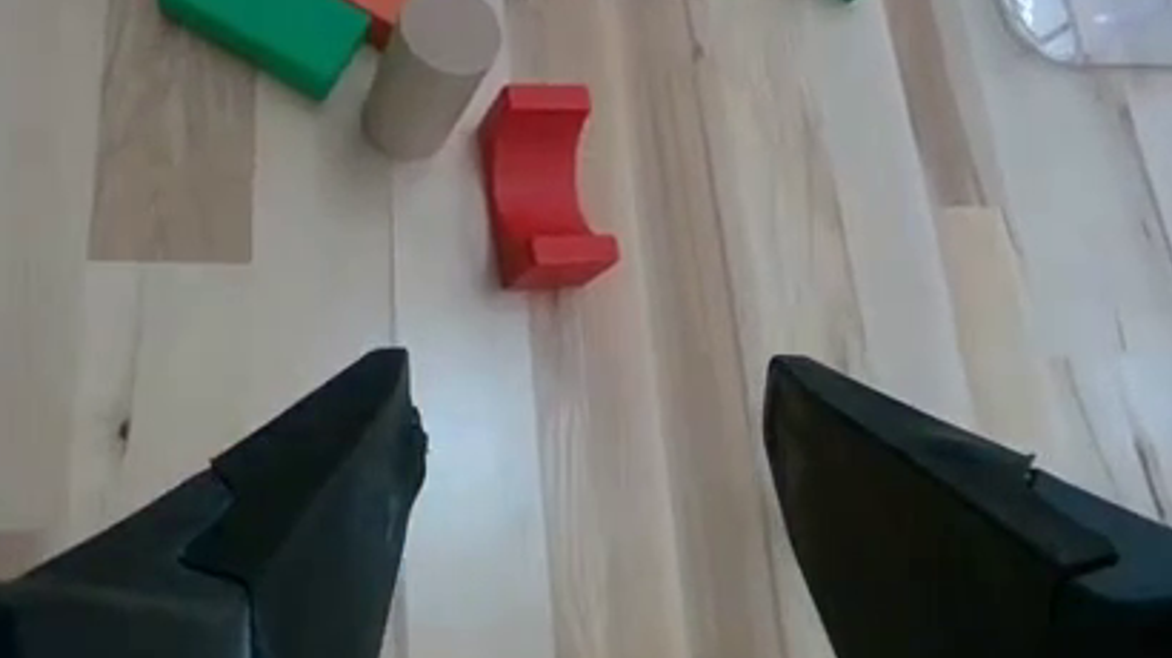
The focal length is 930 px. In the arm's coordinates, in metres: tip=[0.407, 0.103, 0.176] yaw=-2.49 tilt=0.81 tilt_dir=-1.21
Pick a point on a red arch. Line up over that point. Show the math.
Red arch: pixel (550, 250)
Where the gripper would land: (373, 529)
Error right in the picture ≈ 0.044 m
Error up in the picture ≈ 0.079 m
Picture right, in the arm's axes = (cos(yaw), sin(yaw)) = (cos(-2.49), sin(-2.49)) = (-0.795, -0.606)
Picture up, in the arm's axes = (-sin(yaw), cos(yaw)) = (0.606, -0.795)
Move = error right × picture right + error up × picture up = 0.044 × (-0.795, -0.606) + 0.079 × (0.606, -0.795) = (0.013, -0.089) m
Target = tip + move = (0.407, 0.103) + (0.013, -0.089) = (0.420, 0.014) m
Length of the move = √(0.013² + (-0.089)²) = 0.090 m
Lined up before moving (within 0.02 m)? 0.090 ≥ 0.02, so no
